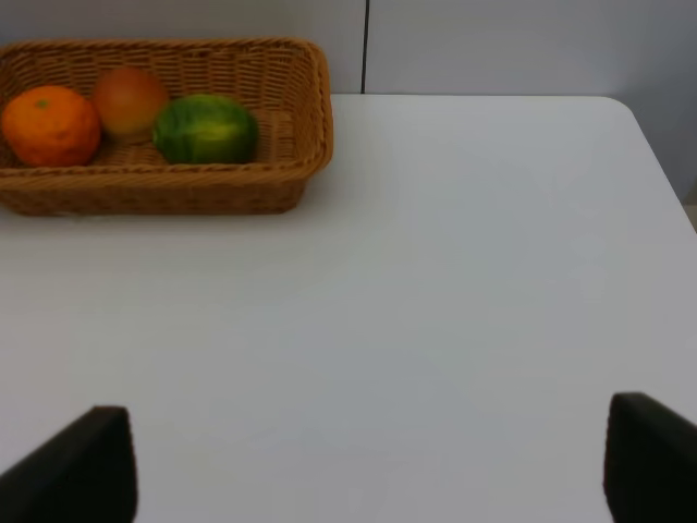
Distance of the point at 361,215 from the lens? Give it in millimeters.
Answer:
About 550 millimeters.
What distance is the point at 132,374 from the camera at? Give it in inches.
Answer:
Somewhere near 17.1 inches.
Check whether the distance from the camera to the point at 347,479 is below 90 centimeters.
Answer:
yes
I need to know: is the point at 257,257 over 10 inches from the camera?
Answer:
yes
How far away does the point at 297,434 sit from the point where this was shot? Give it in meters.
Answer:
0.407 meters or so.
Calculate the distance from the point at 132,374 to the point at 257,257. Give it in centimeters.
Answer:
13.1 centimeters or so.
